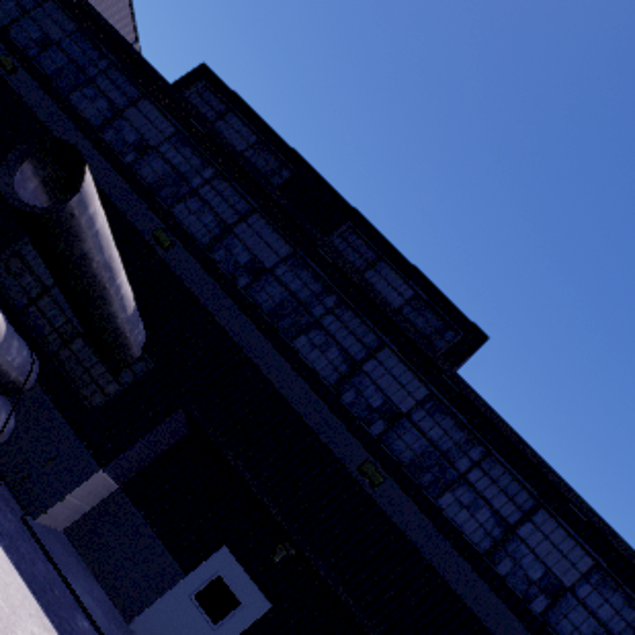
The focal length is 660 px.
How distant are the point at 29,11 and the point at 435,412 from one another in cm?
1323

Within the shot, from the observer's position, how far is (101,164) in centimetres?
1384

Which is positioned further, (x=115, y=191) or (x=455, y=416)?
(x=115, y=191)

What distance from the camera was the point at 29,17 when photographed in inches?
607

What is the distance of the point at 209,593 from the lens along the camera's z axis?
1258cm

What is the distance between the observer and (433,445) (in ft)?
40.7

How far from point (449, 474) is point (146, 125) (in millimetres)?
9645

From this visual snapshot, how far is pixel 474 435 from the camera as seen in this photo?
12569 mm

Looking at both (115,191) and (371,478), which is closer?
(371,478)

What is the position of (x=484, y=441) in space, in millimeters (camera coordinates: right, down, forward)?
(2881, 2287, 12456)

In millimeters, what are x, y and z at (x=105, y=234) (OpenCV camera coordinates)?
(-2923, -1127, 8709)

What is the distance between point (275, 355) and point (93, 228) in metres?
5.19

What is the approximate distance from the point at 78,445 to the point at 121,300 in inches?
124

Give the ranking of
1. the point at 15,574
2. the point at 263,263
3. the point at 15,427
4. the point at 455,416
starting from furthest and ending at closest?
the point at 263,263 → the point at 455,416 → the point at 15,427 → the point at 15,574

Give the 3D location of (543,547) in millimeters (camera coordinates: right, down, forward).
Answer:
(3763, 4011, 11922)

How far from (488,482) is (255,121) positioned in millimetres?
11323

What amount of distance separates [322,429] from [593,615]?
17.5 ft

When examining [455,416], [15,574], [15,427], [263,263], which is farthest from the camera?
[263,263]

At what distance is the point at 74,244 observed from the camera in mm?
8135

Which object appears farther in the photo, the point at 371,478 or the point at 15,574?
the point at 371,478

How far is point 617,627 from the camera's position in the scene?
11.6 m

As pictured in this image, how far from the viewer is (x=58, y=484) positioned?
36.4ft

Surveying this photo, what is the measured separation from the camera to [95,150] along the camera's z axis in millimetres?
13965
